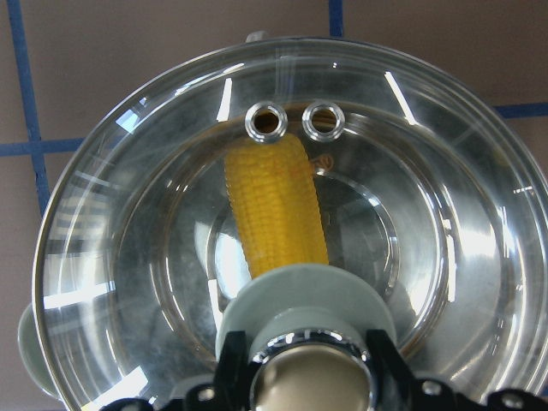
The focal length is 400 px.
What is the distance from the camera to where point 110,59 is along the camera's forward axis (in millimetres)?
300

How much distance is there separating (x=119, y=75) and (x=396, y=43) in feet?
0.687

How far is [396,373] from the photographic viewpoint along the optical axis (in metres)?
0.121

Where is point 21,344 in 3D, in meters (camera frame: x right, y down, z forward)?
(-0.137, 0.076, 0.210)

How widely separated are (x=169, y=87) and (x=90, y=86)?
170 mm

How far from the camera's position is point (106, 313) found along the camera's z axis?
0.203 meters

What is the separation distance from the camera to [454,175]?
20.3cm

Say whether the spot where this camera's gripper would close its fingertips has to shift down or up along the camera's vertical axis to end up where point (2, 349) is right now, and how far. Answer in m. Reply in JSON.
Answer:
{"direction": "down", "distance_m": 0.070}

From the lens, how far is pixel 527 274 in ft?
0.620

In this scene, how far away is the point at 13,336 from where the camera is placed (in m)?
0.345

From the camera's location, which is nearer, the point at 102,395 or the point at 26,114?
the point at 102,395

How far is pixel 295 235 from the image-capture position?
0.738 feet

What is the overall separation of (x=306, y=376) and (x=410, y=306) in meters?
0.160

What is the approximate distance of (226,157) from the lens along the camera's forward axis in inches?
8.74

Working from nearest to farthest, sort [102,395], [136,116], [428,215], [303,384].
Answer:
1. [303,384]
2. [136,116]
3. [102,395]
4. [428,215]

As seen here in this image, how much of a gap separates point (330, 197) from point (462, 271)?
9.6 cm

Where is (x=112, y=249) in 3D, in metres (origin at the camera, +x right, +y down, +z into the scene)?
(-0.083, 0.023, 0.198)

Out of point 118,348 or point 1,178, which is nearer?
point 118,348

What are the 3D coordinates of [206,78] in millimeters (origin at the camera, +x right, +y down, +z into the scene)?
(-32, -55, 174)

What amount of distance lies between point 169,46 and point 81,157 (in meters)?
0.164

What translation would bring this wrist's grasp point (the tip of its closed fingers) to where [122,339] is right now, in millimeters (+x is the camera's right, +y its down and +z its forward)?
(-93, 12, 49)

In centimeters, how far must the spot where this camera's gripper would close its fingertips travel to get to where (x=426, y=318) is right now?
13.1

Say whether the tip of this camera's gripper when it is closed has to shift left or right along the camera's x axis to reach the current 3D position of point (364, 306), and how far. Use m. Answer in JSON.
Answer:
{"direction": "right", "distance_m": 0.021}

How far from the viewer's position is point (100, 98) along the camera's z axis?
30.5cm

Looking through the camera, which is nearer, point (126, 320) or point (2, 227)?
point (126, 320)

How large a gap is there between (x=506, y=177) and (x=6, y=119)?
1.143 feet

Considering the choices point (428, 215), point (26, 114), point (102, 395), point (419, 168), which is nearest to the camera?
point (102, 395)
